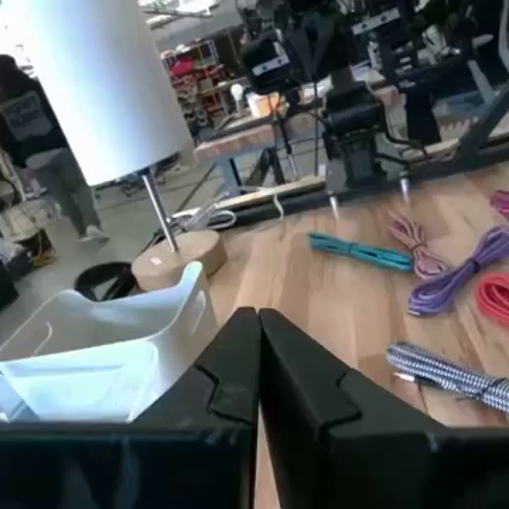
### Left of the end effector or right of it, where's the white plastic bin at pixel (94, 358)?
Left.

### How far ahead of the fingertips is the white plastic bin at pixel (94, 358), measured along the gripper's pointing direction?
9.1in.

